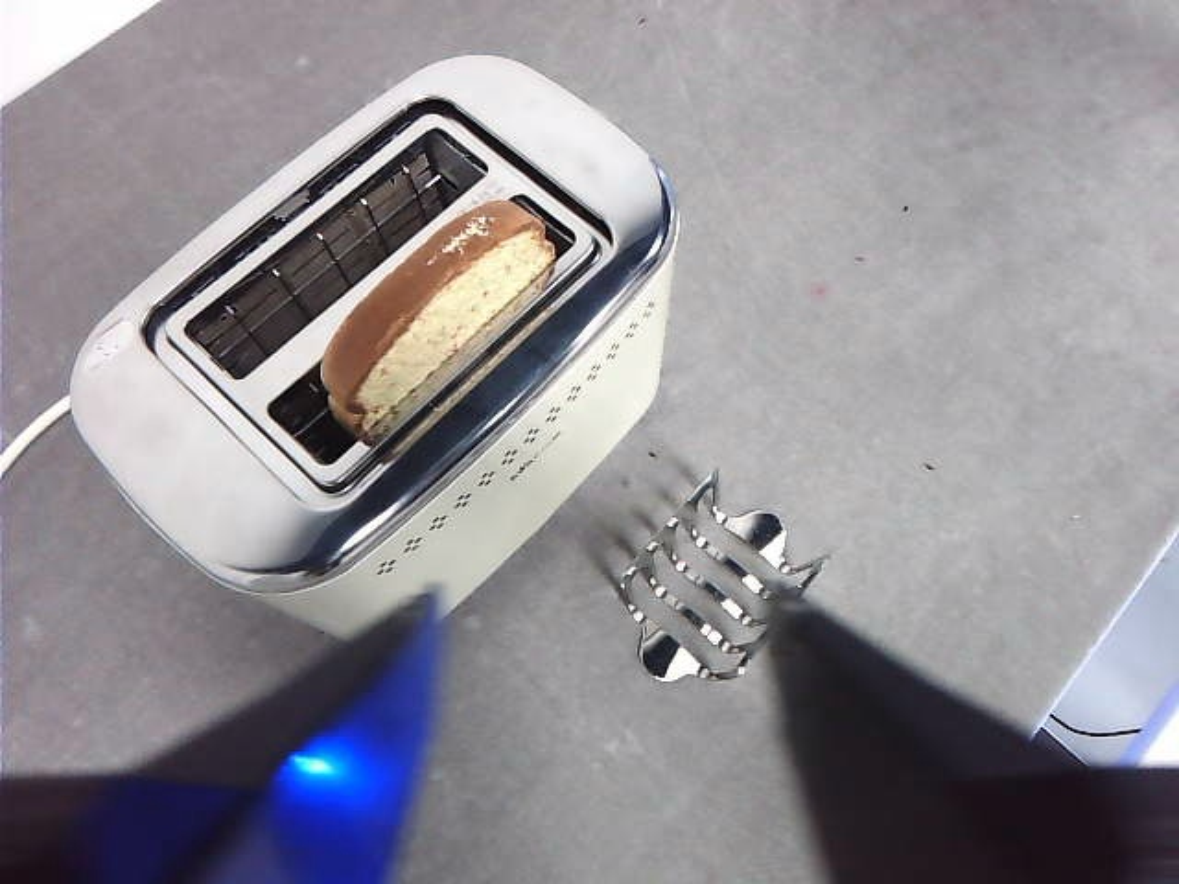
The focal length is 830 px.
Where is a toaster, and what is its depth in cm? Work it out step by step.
Position in the image: (198, 396)
Edge pixels: (182, 553), (626, 136)
Apparent span = √((626 - 182)² + (553 - 136)²) = 609 px
Physical span ≈ 25.1 cm
Depth = focal length × physical span / apparent span = 830 × 25.1 / 609 = 34.2 cm
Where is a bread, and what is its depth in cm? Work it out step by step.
Position in the image: (489, 258)
Edge pixels: (331, 406), (534, 216)
Apparent span = √((534 - 331)² + (406 - 216)²) = 278 px
Physical span ≈ 10.1 cm
Depth = focal length × physical span / apparent span = 830 × 10.1 / 278 = 30.2 cm
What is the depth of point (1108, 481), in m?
0.493
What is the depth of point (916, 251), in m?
0.554
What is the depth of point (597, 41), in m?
0.627
